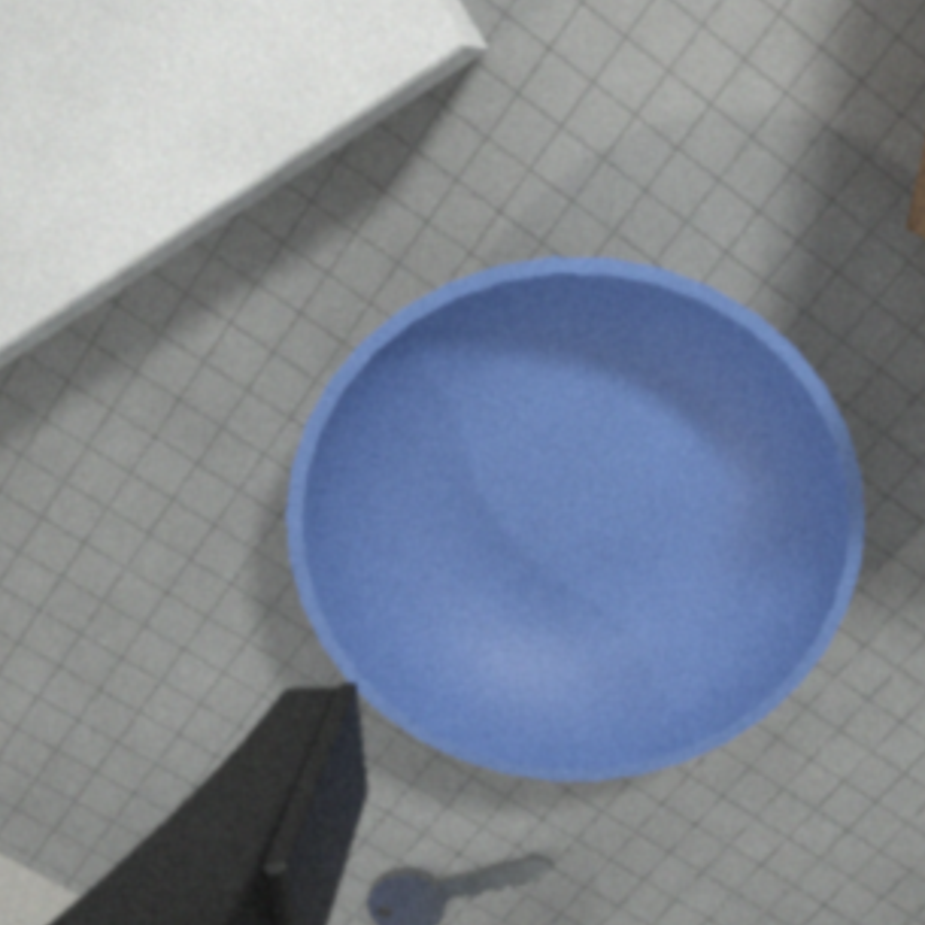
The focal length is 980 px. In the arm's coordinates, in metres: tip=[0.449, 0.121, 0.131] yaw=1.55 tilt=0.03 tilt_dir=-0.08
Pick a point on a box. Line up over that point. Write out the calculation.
Box: at (80, 50)
Spot straight below the gripper: (640, 406)
Offset right in the picture: about -0.091 m
Offset up in the picture: about 0.076 m
Picture right, in the arm's axes = (cos(yaw), sin(yaw)) = (cos(1.55), sin(1.55)) = (0.021, 1.000)
Picture up, in the arm's axes = (-sin(yaw), cos(yaw)) = (-1.000, 0.021)
Move = offset right * picture right + offset up * picture up = -0.091 * (0.021, 1.000) + 0.076 * (-1.000, 0.021) = (-0.078, -0.089) m
New position = tip + move = (0.449, 0.121) + (-0.078, -0.089) = (0.371, 0.032) m
Distance to move = sqrt((-0.078)^2 + (-0.089)^2) = 0.118 m
Lined up before the move (within 0.02 m)? 0.118 >= 0.02, so no
